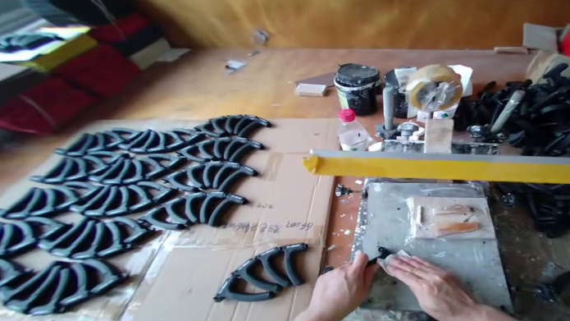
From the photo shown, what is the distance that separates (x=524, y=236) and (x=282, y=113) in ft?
2.693

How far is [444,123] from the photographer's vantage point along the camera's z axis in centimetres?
36.6

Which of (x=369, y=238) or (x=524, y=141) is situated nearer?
(x=369, y=238)

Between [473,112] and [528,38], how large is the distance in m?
0.354

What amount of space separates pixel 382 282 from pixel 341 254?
13.0 cm

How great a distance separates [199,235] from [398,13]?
1.161 m

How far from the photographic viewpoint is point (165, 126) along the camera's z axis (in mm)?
992

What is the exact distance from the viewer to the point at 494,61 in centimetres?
83.3

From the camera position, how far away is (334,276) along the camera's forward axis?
37.1 cm

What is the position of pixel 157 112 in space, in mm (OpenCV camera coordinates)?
(-397, -208, 1112)

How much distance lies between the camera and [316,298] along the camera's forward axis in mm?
355

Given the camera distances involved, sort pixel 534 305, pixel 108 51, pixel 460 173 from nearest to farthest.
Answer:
pixel 460 173 < pixel 534 305 < pixel 108 51

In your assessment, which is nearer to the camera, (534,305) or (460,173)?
(460,173)

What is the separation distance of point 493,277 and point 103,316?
0.709 m

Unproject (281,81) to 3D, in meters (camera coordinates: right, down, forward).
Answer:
(-0.001, -0.401, 1.093)

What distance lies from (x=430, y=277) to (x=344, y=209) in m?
0.293

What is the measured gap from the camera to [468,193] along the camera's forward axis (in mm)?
435

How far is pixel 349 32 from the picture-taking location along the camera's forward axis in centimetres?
108.1

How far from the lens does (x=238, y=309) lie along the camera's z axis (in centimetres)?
49.7

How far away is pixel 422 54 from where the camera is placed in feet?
3.276

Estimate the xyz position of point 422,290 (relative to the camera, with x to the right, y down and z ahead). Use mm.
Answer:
(178, 240, 297)

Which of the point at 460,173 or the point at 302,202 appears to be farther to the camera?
the point at 302,202

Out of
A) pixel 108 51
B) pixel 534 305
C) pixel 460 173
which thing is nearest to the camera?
pixel 460 173
